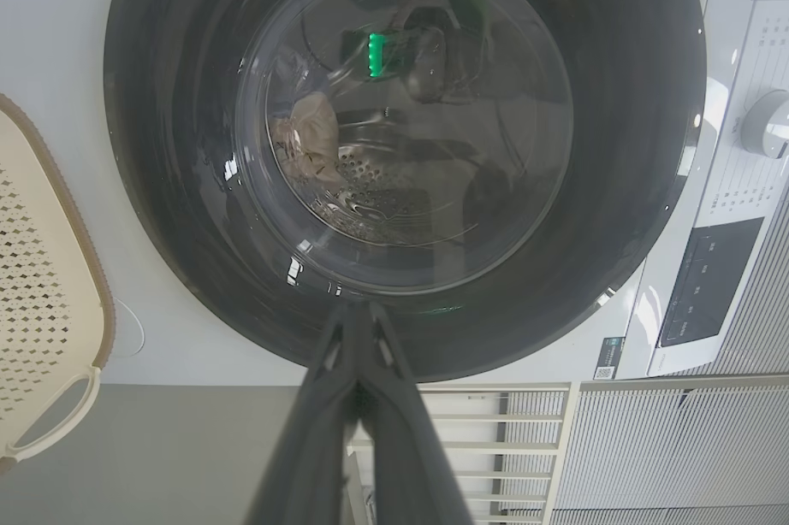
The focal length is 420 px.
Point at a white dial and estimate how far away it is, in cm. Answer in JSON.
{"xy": [778, 122], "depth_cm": 32.4}
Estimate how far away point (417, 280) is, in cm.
41.2
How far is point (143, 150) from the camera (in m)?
0.34
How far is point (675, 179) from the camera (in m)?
0.31
